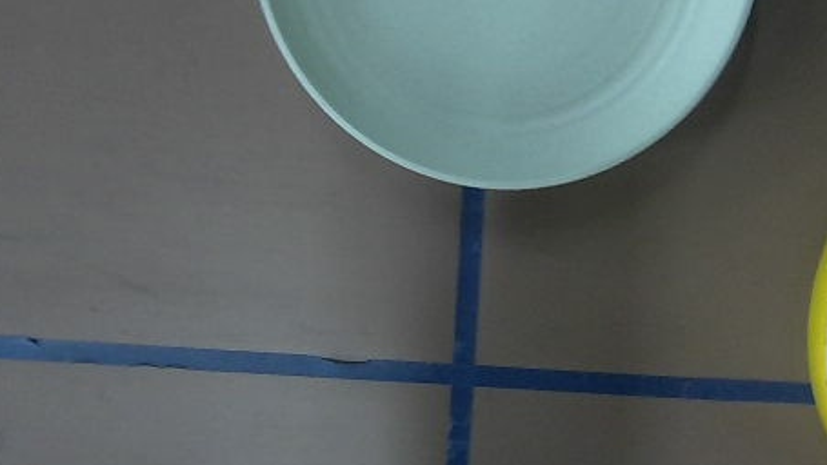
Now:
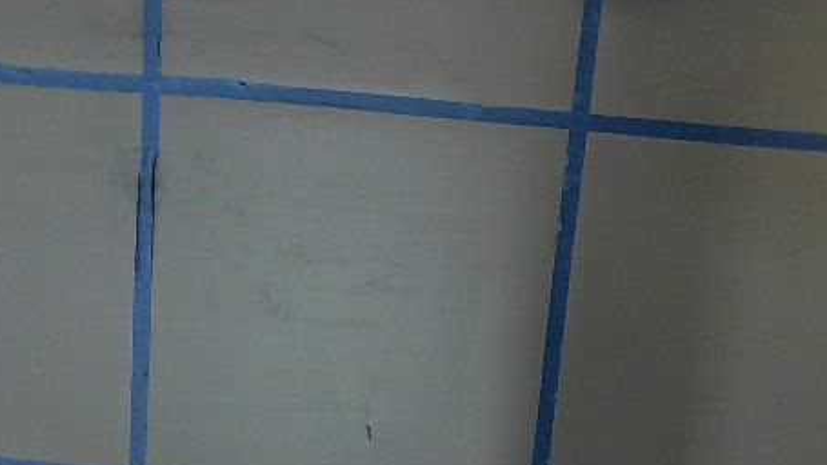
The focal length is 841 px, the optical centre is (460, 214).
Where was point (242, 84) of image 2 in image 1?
[35, 341]
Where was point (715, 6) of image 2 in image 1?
[624, 229]
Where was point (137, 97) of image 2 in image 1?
out of view
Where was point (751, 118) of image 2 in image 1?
[677, 364]
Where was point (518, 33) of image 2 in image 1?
[380, 269]
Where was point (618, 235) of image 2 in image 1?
out of view
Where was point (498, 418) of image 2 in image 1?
out of view
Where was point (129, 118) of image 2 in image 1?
out of view
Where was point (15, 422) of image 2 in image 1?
out of view
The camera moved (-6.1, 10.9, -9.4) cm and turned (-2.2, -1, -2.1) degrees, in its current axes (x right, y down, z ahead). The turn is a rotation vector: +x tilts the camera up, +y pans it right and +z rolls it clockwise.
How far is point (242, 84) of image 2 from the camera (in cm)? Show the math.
In image 1: (35, 341)
Lens distortion: small
Without the rotation = (35, 341) rotated by (2.2, 1, 2.1) degrees = (51, 292)
Parallax in y = 292 - 84 = 208 px
Pixels from centre = 292 - 214 = 78 px
Depth = (focal length * move down - pixels from centre * move ahead) / parallax = (841 * 10.9 - 78 * (-9.4)) / 208 = (9166.9 - (-733.2)) / 208 = 9900.1 / 208 = 47.6 cm
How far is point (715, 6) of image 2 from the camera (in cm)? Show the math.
In image 1: (624, 229)
Lens distortion: small
Without the rotation = (624, 229) rotated by (2.2, 1, 2.1) degrees = (639, 203)
Parallax in y = 203 - 6 = 197 px
Pixels from centre = 203 - 214 = -11 px
Depth = (focal length * move down - pixels from centre * move ahead) / parallax = (841 * 10.9 - (-11) * (-9.4)) / 197 = (9166.9 - 103.4) / 197 = 9063.5 / 197 = 46.0 cm
